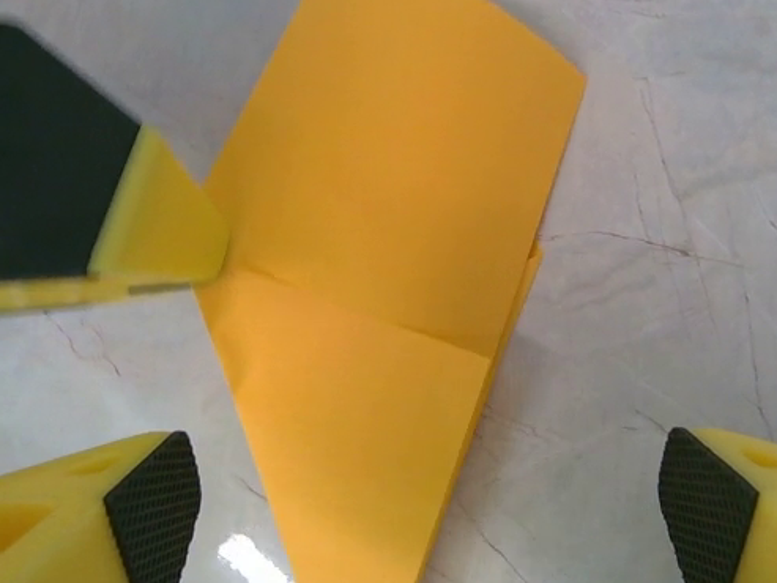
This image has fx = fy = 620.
> What's the sideways correction so the jaws line up with the wedge at pixel (386, 245)? I need it in m.
Left: 0.010 m
> Tell me the distance from the viewpoint to the wedge at pixel (386, 245). I need it in m.
0.169 m
